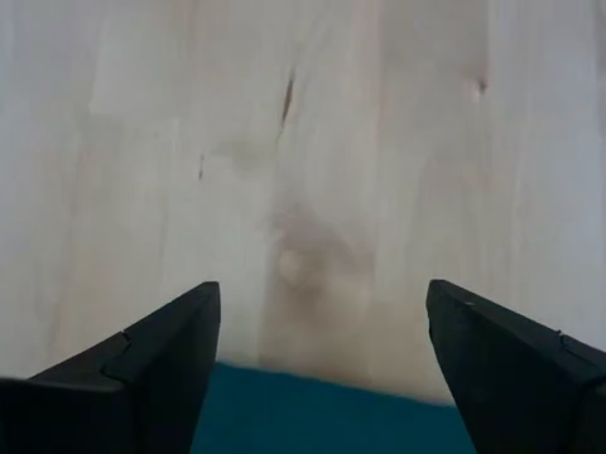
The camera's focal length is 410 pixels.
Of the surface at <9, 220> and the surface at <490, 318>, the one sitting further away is the surface at <9, 220>.
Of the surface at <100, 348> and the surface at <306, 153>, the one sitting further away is the surface at <306, 153>.
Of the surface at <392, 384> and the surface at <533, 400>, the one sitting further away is the surface at <392, 384>.
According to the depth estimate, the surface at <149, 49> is 8 inches from the camera.
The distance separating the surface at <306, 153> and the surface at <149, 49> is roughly 4 inches.
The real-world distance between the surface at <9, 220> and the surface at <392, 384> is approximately 7 inches.
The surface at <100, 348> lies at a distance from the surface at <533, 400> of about 3 inches.
